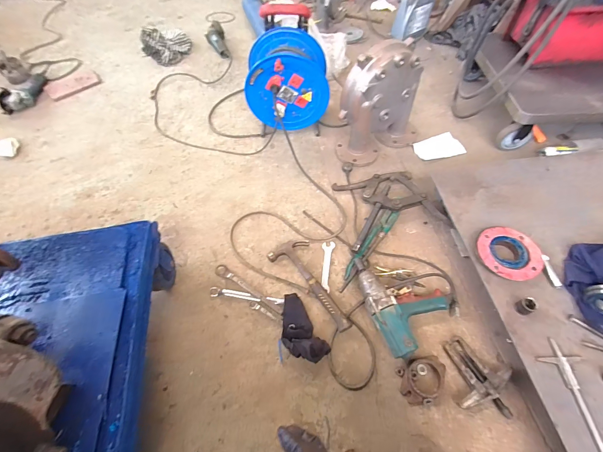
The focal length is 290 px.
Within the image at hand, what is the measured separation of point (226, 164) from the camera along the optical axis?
1139 mm

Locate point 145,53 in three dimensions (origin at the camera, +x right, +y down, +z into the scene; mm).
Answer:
(-835, -929, 1564)

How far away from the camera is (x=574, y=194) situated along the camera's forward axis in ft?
2.844

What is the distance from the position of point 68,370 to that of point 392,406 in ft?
2.236

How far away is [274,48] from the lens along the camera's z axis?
104.6 centimetres

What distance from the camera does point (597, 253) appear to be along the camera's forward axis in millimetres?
712

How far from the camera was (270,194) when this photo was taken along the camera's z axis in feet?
3.452

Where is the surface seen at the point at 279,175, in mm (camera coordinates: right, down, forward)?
(-83, -193, 1103)

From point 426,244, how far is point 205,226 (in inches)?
28.88

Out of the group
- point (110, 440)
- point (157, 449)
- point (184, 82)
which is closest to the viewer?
point (110, 440)

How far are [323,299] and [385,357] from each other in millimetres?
215

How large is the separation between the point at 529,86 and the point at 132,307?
1449mm

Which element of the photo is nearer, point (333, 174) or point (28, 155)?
point (333, 174)

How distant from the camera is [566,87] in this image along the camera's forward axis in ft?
3.382

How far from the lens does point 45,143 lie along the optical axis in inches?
49.89

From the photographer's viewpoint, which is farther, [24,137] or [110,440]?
[24,137]

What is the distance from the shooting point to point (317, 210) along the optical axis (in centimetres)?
100.4

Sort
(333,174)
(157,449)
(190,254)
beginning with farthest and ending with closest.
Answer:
(333,174) → (190,254) → (157,449)

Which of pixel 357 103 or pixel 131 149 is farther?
pixel 131 149

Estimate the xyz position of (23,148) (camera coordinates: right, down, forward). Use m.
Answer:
(-1.172, -0.331, 1.250)

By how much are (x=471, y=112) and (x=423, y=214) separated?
54.3 centimetres

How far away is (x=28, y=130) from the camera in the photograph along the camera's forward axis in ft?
4.343

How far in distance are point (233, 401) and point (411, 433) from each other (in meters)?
0.419
